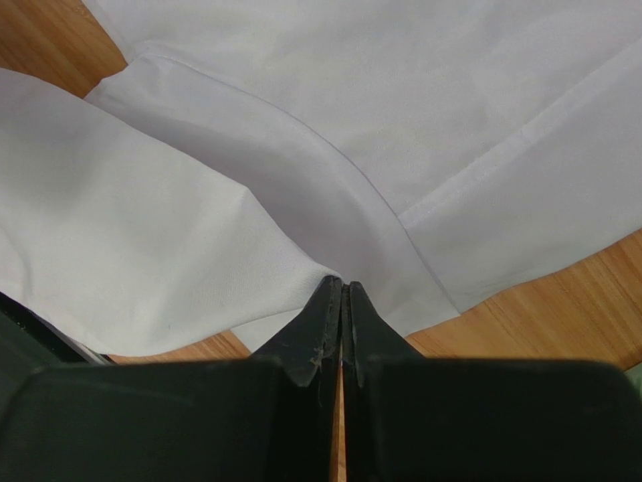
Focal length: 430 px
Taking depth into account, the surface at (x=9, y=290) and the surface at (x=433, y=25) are 25.6 cm apart.
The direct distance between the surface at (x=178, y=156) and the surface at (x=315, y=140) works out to 6.0 cm.
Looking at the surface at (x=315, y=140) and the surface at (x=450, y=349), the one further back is the surface at (x=450, y=349).
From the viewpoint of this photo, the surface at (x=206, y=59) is 19.3 cm away.
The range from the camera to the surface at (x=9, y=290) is 24.5 cm.
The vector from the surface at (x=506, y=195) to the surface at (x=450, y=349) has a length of 9.0 cm.
